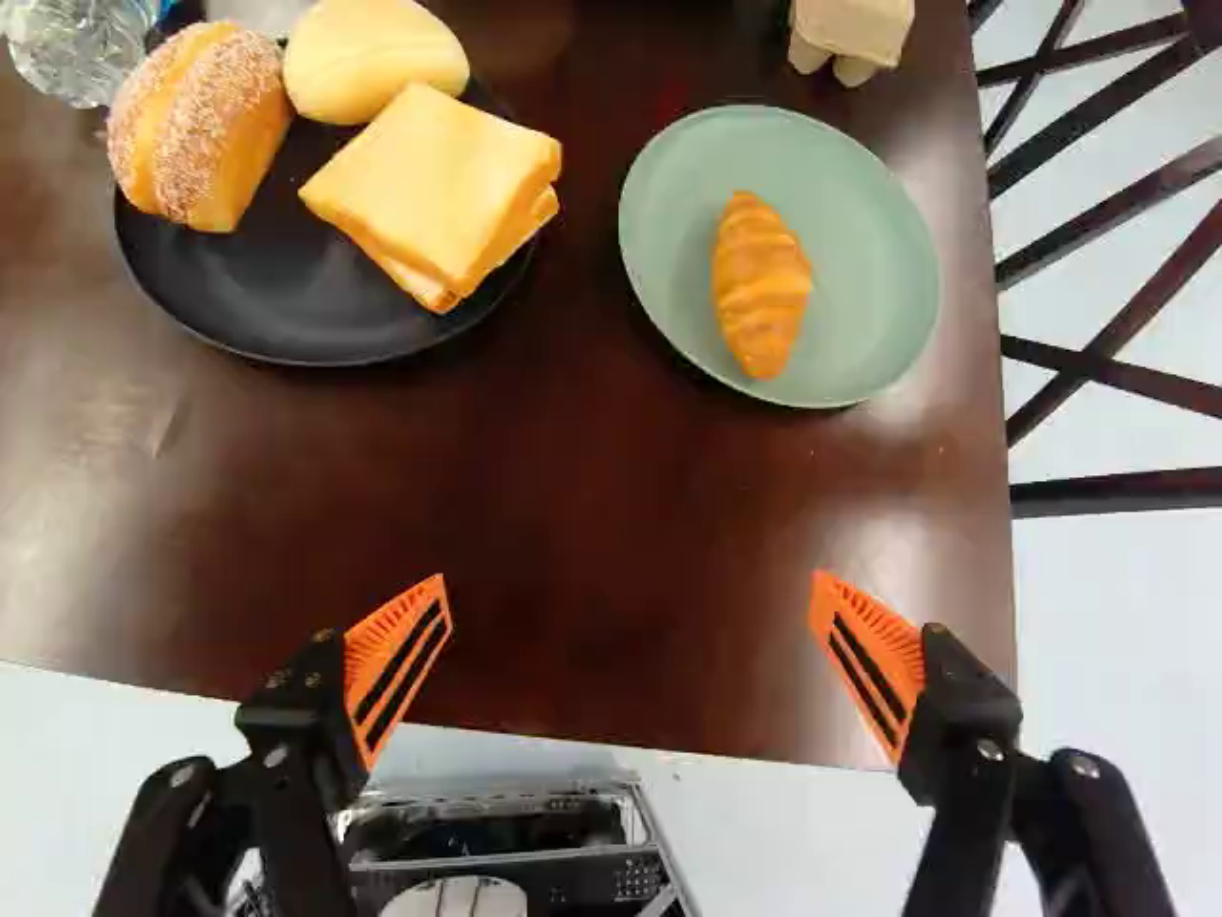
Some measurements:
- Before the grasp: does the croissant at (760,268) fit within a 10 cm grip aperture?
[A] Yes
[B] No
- [A]
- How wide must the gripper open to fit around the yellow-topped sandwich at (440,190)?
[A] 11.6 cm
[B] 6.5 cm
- [A]
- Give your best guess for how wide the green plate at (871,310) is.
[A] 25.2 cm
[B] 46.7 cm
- [A]
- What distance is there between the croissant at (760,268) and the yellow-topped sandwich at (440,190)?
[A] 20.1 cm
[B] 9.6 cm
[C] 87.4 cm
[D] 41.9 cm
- [A]
